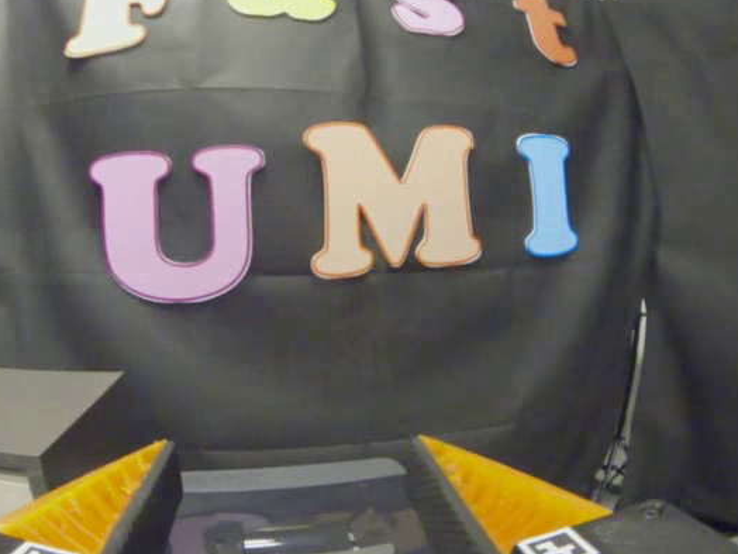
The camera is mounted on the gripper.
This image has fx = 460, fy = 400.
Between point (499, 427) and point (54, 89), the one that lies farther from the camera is point (499, 427).
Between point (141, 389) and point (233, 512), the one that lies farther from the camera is point (141, 389).
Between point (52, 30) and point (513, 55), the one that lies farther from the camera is point (513, 55).
